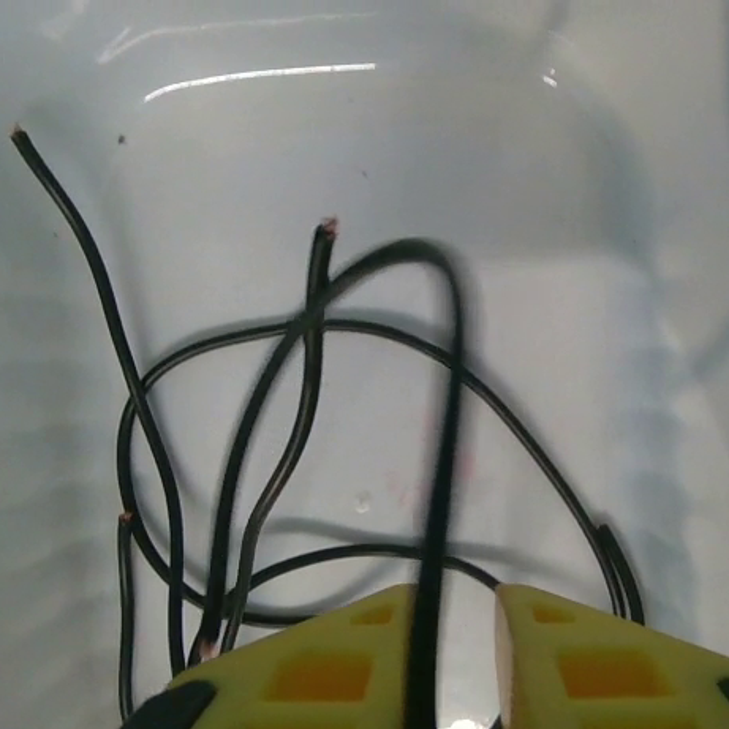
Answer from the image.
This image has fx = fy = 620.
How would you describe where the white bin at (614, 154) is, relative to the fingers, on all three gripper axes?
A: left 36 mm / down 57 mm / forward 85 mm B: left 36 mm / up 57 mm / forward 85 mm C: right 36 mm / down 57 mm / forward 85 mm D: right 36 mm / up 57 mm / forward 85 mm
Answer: D
